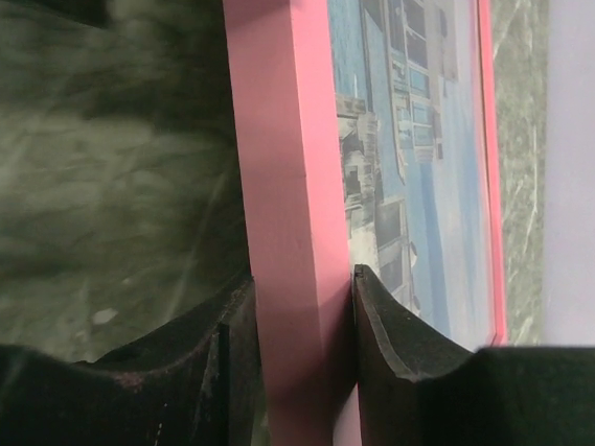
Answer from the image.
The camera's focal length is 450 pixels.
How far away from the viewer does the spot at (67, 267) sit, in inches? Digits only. 6.8
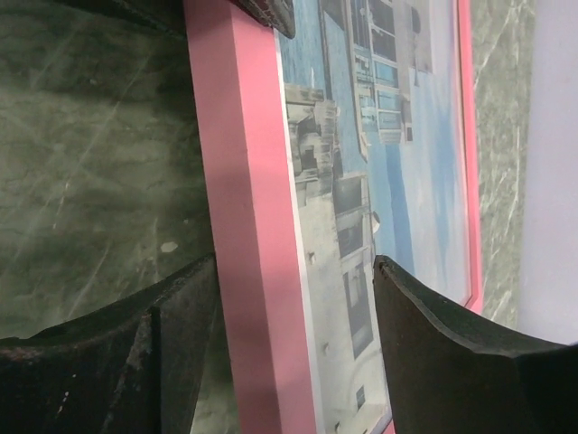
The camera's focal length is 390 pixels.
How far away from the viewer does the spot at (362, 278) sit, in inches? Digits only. 7.9
